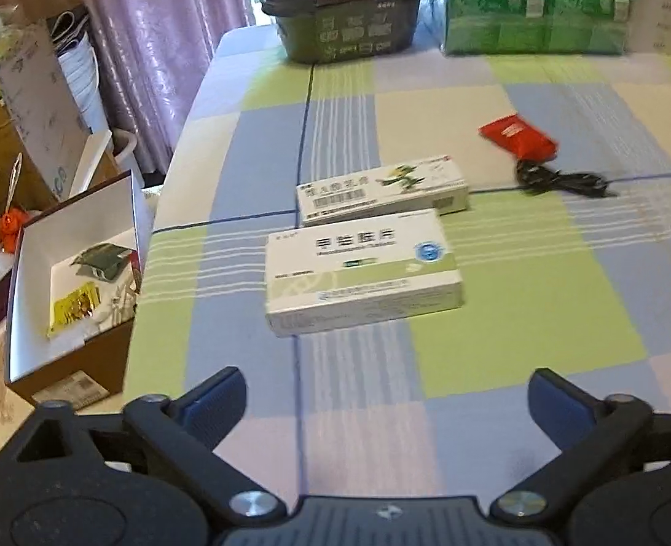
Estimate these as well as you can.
Which one is less deep in the scene, the spot at column 629, row 45 or the checked tablecloth at column 521, row 318? checked tablecloth at column 521, row 318
Depth of the spot at column 72, row 245 from the viewer, in cm? Leave out the unit. 75.3
Quick one: depth of the spot at column 601, row 75, in cm? Leave out the unit. 46.4
Does the spot at column 558, row 51 sit beyond the 30 centimeters mark from the camera? True or false? true
Less than 100 centimeters between the lens and the spot at column 248, row 79? True or false? true
What distance separates the checked tablecloth at column 521, row 318 from the spot at column 248, row 79, in cm? Leave out the unit. 43.3
I want to know how far the spot at column 62, row 53 is from the camera. Report lengths in cm. Leave out the unit. 104.2
Distance of the spot at column 375, row 116 from the lens, in cm? Leave out the unit. 44.2
